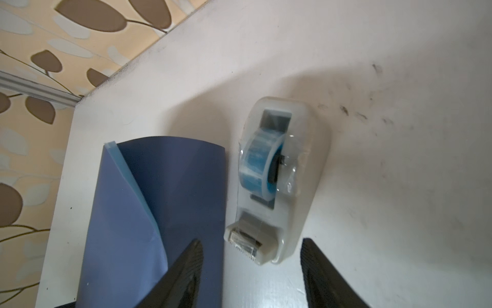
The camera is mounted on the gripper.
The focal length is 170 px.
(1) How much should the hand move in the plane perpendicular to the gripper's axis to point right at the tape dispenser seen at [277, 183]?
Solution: right by 1.9cm; up by 1.4cm
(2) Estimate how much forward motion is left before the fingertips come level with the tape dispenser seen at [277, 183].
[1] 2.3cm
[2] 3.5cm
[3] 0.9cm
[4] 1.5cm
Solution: 2
